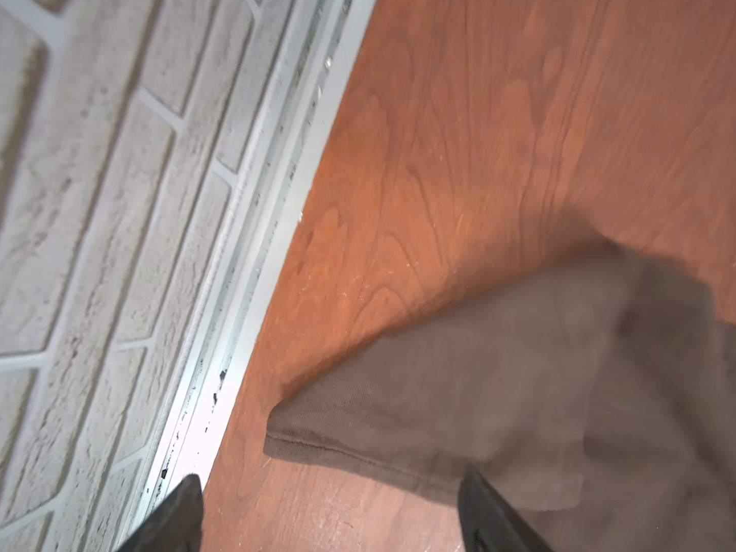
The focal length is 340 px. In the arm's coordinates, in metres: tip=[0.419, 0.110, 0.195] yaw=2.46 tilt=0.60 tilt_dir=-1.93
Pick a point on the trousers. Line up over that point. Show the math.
Trousers: pixel (541, 398)
Where the gripper would land: (378, 385)
Error right in the image ≈ 0.116 m
Error up in the image ≈ -0.006 m
Image right, in the arm's axes = (cos(yaw), sin(yaw)) = (cos(2.46), sin(2.46)) = (-0.777, 0.630)
Image up, in the arm's axes = (-sin(yaw), cos(yaw)) = (-0.630, -0.777)
Move = error right * image right + error up * image up = 0.116 * (-0.777, 0.630) + (-0.006) * (-0.630, -0.777) = (-0.086, 0.078) m
New position = tip + move = (0.419, 0.110) + (-0.086, 0.078) = (0.333, 0.188) m
Length of the move = sqrt((-0.086)^2 + 0.078^2) = 0.116 m
Lined up already (within 0.02 m)? 0.116 >= 0.02, so no
